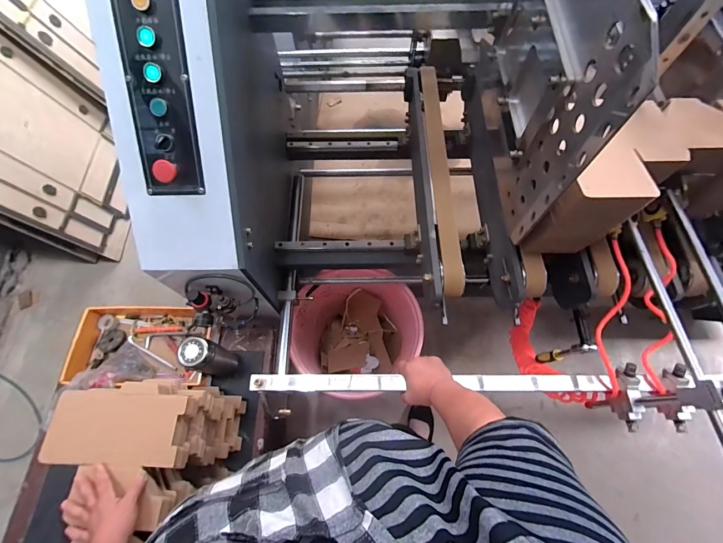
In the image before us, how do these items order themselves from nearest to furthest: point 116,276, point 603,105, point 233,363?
point 603,105 < point 233,363 < point 116,276

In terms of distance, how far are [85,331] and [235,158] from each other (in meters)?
0.81

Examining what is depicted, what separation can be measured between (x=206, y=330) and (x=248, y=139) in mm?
557

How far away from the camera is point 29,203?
66.72 inches

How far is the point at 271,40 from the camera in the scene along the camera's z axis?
91.5cm

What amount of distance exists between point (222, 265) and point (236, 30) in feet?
1.54

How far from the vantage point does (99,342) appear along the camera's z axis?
101.0cm

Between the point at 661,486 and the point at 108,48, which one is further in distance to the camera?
the point at 661,486

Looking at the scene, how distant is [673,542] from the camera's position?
38.54 inches

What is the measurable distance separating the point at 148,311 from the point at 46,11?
6.614 feet

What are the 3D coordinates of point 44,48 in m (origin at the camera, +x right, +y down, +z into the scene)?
(-1.708, -1.200, 1.811)

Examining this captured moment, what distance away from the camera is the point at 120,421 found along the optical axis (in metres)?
0.62

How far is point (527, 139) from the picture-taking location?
633 millimetres

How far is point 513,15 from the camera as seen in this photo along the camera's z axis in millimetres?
683

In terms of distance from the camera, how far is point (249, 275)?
2.509ft

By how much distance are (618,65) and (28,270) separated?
2.88m

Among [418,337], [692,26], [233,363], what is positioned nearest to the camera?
[692,26]

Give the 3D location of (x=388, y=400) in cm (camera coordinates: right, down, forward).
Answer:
(9.8, 47.5, 123.3)

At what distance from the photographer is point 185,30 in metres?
0.60

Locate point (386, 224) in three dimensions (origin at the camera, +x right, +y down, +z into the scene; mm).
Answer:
(125, -233, 1669)

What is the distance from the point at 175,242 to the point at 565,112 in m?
0.77

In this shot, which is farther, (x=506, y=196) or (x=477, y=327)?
(x=477, y=327)

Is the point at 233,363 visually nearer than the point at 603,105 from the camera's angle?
No
